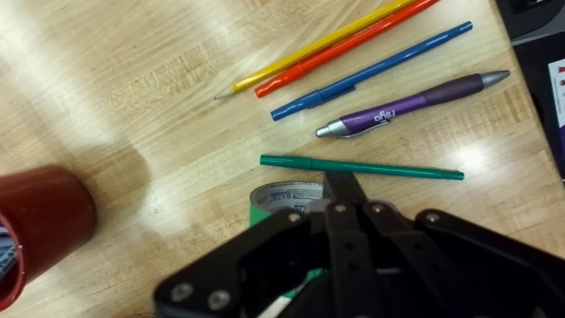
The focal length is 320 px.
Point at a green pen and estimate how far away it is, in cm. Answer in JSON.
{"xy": [362, 168], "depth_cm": 24.9}
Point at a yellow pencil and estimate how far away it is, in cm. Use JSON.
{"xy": [322, 43], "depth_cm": 23.3}
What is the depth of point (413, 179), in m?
0.253
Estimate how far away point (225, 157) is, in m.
0.264
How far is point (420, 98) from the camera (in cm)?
22.9
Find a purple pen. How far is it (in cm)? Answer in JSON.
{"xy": [411, 103], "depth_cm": 23.1}
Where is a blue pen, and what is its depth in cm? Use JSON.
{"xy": [375, 70], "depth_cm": 23.2}
